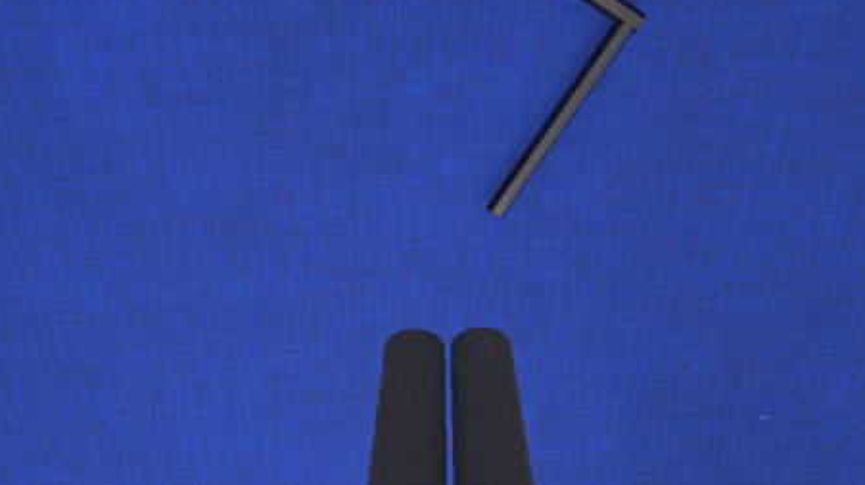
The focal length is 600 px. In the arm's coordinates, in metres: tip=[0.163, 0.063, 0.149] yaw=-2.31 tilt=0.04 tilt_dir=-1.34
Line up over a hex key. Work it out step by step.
Hex key: pixel (584, 79)
Where the gripper would land: (440, 194)
Offset right in the image ≈ 0.043 m
Offset up in the image ≈ 0.038 m
Image right, in the arm's axes = (cos(yaw), sin(yaw)) = (cos(-2.31), sin(-2.31)) = (-0.674, -0.739)
Image up, in the arm's axes = (-sin(yaw), cos(yaw)) = (0.739, -0.674)
Move = offset right * image right + offset up * image up = 0.043 * (-0.674, -0.739) + 0.038 * (0.739, -0.674) = (-0.001, -0.057) m
Target = tip + move = (0.163, 0.063) + (-0.001, -0.057) = (0.162, 0.006) m
Distance to move = sqrt((-0.001)^2 + (-0.057)^2) = 0.057 m
Lined up before the move (within 0.02 m)? 0.057 >= 0.02, so no
